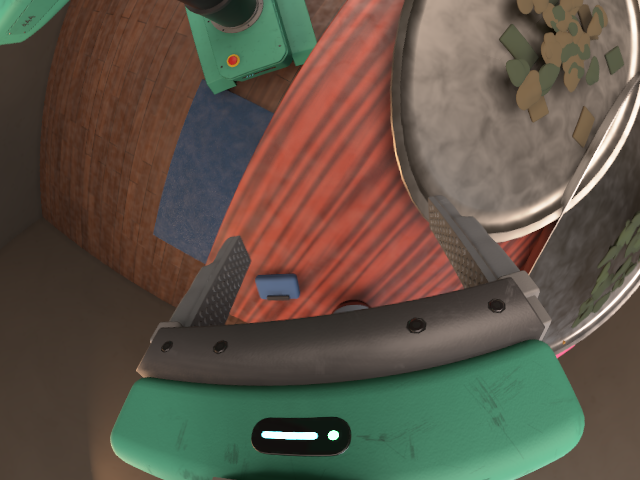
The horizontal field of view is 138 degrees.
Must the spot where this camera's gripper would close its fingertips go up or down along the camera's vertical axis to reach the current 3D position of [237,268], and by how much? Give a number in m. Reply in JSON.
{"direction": "down", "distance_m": 0.021}

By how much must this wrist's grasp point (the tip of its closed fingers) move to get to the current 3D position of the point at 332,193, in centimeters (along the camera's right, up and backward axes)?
(1.4, 7.5, -30.1)

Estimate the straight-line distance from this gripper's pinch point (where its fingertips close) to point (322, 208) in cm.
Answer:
32.1

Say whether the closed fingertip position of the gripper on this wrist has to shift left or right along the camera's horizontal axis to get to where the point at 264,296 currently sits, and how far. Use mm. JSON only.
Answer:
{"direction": "left", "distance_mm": 127}

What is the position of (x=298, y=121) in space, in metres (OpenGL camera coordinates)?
(-0.034, 0.187, -0.392)

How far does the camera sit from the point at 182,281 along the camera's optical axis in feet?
5.237

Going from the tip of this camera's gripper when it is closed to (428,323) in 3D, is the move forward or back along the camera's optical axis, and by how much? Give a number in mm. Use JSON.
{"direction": "back", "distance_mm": 97}

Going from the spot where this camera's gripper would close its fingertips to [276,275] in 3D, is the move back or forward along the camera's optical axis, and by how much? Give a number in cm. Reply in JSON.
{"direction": "forward", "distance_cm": 38.8}

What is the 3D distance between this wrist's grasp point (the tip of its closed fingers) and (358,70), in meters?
0.320

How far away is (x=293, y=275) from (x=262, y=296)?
0.292ft

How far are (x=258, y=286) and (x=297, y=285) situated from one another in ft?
0.271

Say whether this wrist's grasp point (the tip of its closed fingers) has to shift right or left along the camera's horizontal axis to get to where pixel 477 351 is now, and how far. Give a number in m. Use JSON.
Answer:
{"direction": "right", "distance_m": 0.025}

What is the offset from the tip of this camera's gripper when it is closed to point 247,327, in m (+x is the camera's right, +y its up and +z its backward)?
(-0.028, -0.029, 0.083)

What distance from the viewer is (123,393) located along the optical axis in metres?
1.066

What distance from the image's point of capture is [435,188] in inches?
16.84

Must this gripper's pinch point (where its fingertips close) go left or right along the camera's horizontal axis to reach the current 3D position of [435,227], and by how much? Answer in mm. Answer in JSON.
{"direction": "right", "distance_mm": 53}

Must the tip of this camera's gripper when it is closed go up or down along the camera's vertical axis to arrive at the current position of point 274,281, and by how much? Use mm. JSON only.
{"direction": "down", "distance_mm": 90}

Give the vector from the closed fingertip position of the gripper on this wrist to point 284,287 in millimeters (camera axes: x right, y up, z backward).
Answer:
(-81, -103, -388)

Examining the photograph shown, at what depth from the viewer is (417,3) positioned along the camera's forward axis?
268 mm

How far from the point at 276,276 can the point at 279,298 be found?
0.049m
